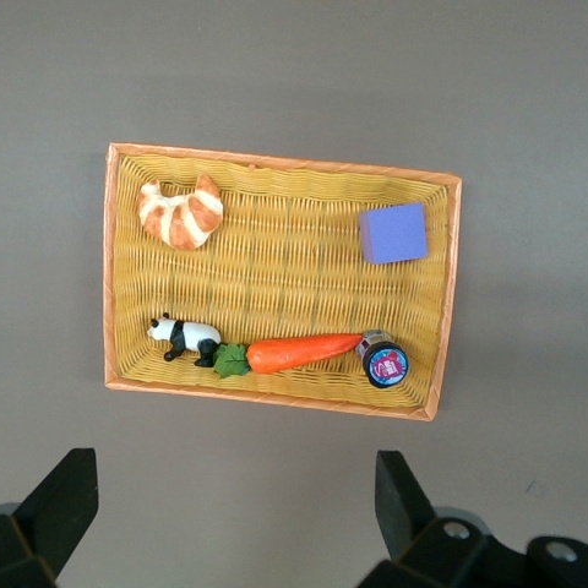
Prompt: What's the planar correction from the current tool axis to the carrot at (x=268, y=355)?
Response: It's 0.013m right and 0.043m down.

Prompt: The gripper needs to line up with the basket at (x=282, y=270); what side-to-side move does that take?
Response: Approximately 0.030m right.

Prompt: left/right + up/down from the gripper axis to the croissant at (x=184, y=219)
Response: The gripper should go 0.084m left and 0.119m up.

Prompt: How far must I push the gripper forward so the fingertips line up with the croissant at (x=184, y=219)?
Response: Estimated 0.393m.

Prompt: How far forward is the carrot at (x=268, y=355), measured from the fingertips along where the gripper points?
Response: That'd be 0.415m.

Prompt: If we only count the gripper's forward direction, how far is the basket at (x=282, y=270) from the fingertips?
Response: 0.440m.

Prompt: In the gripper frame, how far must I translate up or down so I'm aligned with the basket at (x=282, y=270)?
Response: Moving 0.060m up aligns it.

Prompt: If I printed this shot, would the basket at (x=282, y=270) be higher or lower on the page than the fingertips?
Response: In the shot, the basket at (x=282, y=270) appears higher than the fingertips.

